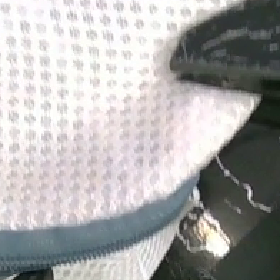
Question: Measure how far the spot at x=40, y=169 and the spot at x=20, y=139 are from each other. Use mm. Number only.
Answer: 9

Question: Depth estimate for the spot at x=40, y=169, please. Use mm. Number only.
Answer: 140

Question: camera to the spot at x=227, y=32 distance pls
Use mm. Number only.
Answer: 139

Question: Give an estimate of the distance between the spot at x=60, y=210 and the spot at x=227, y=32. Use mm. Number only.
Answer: 59

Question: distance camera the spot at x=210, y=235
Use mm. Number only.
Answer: 297

